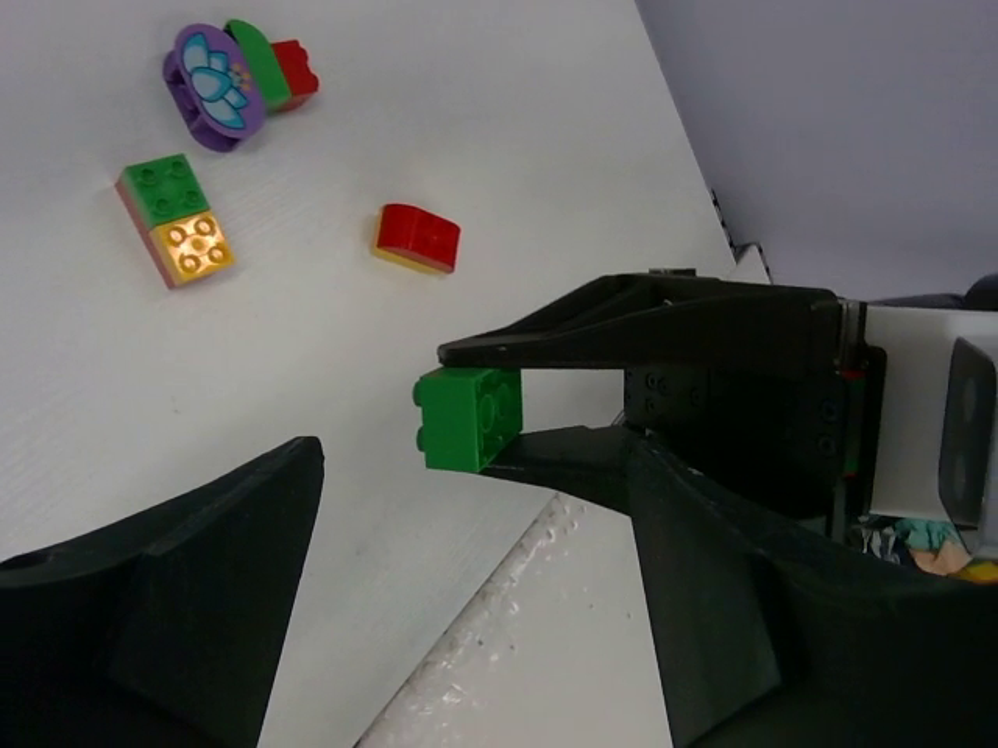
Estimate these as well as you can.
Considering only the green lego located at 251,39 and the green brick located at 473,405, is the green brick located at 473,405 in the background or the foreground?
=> the foreground
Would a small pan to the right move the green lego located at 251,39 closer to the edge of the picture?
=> yes
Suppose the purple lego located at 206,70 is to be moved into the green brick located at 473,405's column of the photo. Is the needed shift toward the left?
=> no
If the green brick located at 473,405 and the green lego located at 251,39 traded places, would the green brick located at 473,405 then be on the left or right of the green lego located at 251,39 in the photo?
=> left
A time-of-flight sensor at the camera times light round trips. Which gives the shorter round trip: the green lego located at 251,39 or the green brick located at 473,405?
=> the green brick
